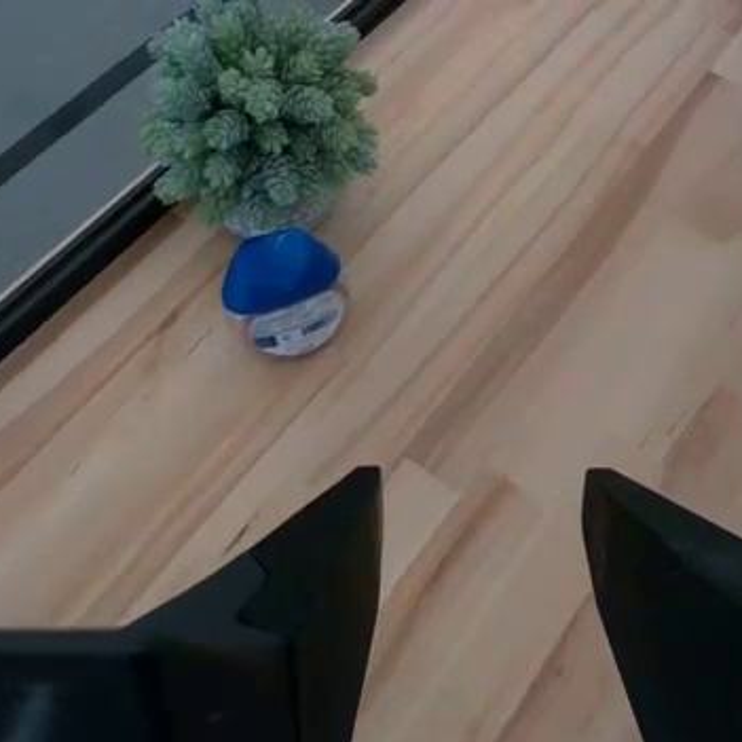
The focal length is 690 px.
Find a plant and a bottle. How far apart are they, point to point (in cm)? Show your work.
Plant: pixel (258, 130), depth ≈ 38.9 cm
Bottle: pixel (286, 303), depth ≈ 39.0 cm
Gap in the image plane ≈ 10.0 cm
Depth gap = 39.0 - 38.9 = 0.1 cm
Distance = sqrt(gap in the image plane^2 + depth gap^2) = sqrt(10.0^2 + 0.1^2) = 10.0 cm
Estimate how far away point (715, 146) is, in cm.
53.8
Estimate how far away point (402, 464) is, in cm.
42.9
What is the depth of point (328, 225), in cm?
49.8
